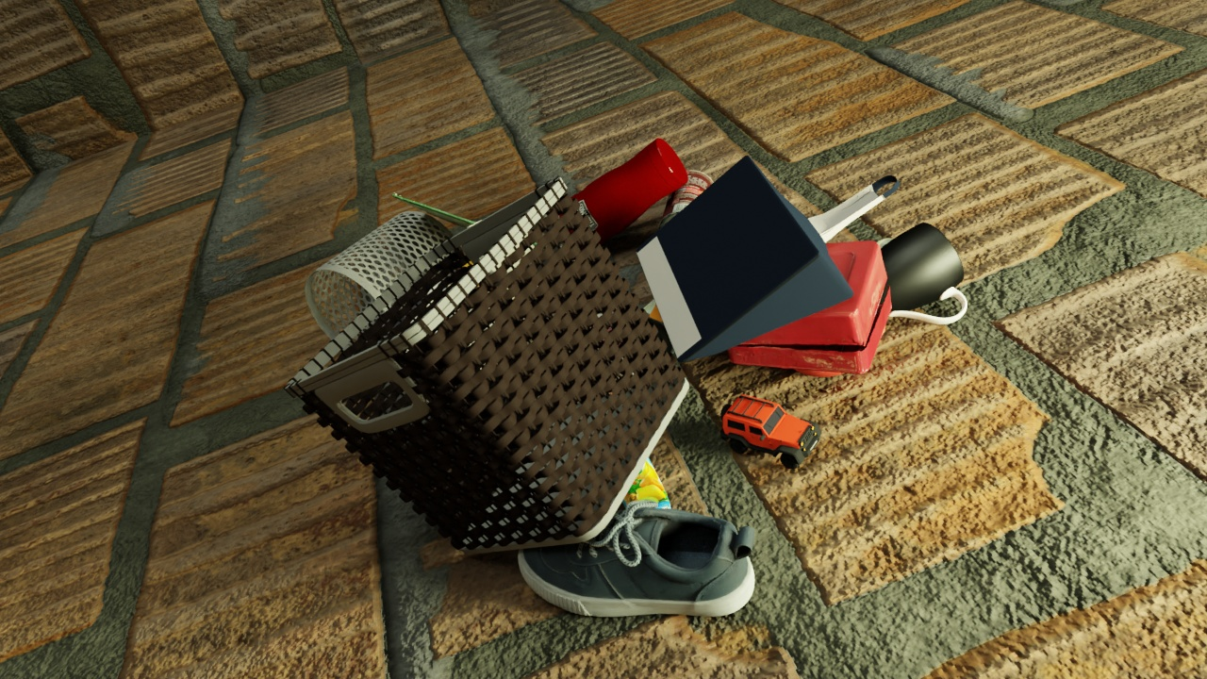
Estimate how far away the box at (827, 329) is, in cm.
92.0
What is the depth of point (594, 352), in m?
1.04
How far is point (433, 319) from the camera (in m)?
1.11
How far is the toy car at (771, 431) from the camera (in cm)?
87.8
